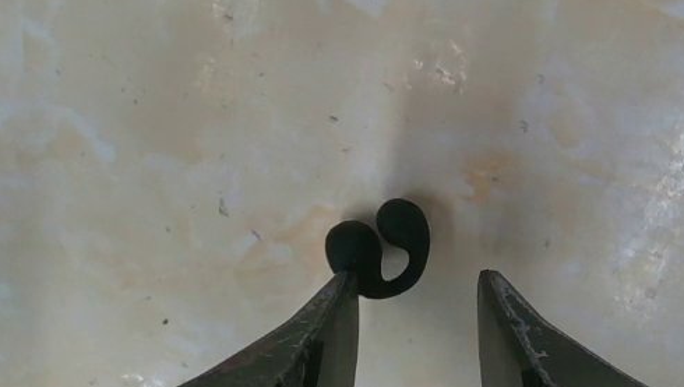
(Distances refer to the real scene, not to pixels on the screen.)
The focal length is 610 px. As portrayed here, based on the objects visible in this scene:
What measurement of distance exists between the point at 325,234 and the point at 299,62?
1.78 inches

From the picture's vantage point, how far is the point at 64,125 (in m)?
0.179

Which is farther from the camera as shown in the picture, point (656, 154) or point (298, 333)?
point (656, 154)

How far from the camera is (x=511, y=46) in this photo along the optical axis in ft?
0.459

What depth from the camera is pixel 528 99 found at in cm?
14.2

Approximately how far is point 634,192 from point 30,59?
0.534ft

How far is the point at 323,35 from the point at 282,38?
11 mm

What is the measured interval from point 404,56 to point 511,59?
0.026 m

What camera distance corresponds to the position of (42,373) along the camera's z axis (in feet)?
0.668

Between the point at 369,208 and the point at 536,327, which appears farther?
the point at 369,208

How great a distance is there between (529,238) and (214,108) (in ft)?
0.291

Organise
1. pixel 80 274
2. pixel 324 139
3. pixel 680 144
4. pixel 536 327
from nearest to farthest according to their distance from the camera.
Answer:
pixel 536 327 → pixel 680 144 → pixel 324 139 → pixel 80 274

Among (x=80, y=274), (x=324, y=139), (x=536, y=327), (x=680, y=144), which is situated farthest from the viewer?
(x=80, y=274)

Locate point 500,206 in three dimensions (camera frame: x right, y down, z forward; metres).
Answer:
(0.040, 0.003, 0.150)

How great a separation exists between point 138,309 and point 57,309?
0.027m

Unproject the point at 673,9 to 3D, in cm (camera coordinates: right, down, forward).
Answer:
(7.5, -4.2, 12.8)

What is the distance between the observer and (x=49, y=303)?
0.642 feet

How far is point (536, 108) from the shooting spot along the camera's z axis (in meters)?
0.142

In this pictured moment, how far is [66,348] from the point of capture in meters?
0.198

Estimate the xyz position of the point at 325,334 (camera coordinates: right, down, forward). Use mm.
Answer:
(-2, 23, 102)

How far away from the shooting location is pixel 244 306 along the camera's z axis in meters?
0.177

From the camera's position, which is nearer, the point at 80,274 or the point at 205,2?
the point at 205,2

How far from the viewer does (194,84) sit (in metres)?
0.165
